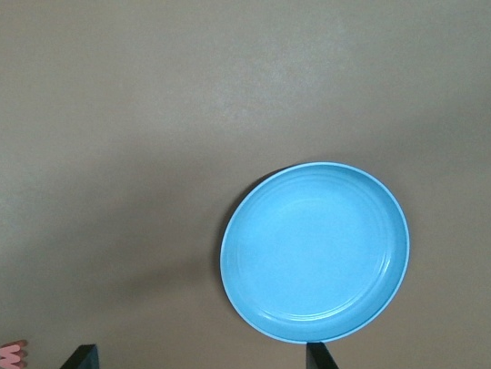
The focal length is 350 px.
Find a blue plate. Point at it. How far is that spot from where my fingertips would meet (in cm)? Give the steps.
Where the fingertips would meet: pixel (203, 348), depth ≈ 16.4 cm
Blue plate: pixel (316, 241), depth ≈ 37.8 cm
Forward = object depth - fingertip depth = 37.8 - 16.4 = 21.4 cm
Right of the fingertips ≈ 10.8 cm
Down from the fingertips ≈ -3.6 cm
Total distance = √(forward² + right² + down²) = √(21.4² + 10.8² + (-3.6)²) = 24.2 cm
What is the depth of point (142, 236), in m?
0.369
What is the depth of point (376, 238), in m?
0.378
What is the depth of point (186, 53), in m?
0.329
